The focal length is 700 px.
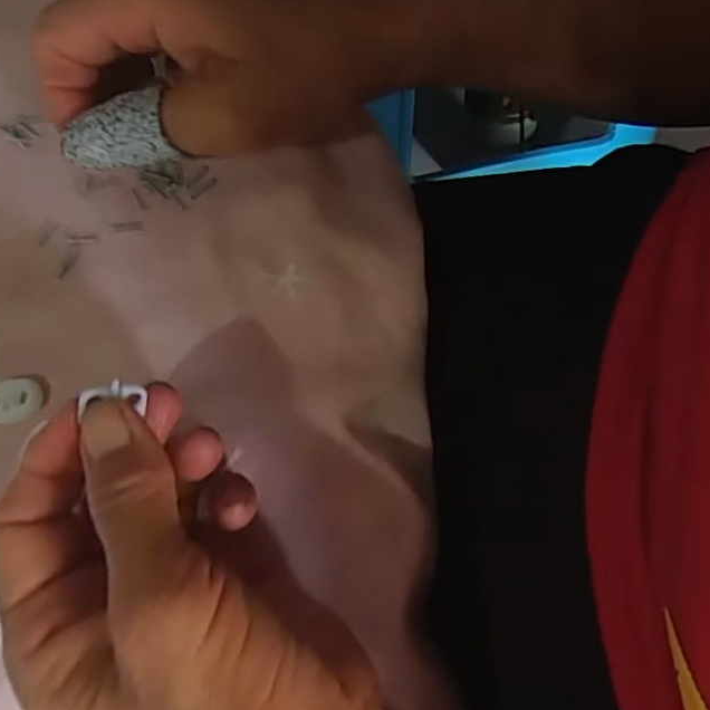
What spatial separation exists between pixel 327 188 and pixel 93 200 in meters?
0.096

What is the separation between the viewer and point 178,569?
18.4cm

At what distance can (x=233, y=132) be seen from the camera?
0.760 feet

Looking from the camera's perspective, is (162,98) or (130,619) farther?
(162,98)

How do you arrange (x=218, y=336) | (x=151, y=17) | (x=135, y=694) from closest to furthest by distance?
(x=135, y=694) < (x=151, y=17) < (x=218, y=336)

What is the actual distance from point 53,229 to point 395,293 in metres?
0.141

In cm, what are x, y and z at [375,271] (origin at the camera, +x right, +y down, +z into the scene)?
(0.9, -3.4, 27.8)

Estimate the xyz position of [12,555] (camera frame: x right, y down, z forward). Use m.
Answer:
(-0.094, 0.054, 0.210)

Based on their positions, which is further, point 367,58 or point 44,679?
point 367,58

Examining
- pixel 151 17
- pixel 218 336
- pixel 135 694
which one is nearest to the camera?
pixel 135 694

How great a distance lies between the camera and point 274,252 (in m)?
0.281

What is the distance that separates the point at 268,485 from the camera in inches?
10.10

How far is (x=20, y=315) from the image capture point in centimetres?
28.3

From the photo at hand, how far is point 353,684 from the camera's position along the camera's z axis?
20.1cm

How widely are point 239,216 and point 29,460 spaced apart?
12.1cm

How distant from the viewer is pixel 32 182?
0.294m

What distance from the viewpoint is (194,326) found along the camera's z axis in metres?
0.276

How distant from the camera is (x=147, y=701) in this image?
0.579 feet

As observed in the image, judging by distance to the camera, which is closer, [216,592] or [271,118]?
[216,592]

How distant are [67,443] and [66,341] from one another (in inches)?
3.20

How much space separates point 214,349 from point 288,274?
0.133 feet

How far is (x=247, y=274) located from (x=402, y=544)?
0.118 m

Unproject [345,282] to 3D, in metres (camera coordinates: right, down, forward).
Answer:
(-0.003, -0.030, 0.276)
